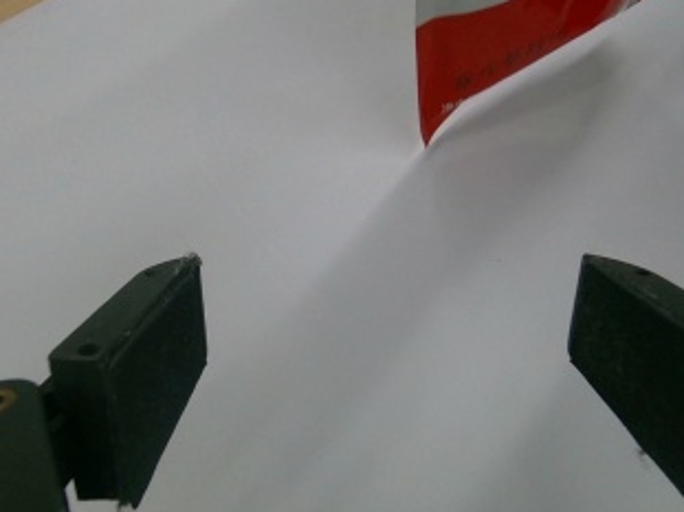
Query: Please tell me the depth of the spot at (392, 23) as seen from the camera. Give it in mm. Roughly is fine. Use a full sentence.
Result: Looking through the camera, the spot at (392, 23) is about 298 mm away.
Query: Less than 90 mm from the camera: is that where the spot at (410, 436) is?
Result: no
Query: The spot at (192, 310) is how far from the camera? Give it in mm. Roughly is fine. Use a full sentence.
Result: Looking through the camera, the spot at (192, 310) is about 92 mm away.
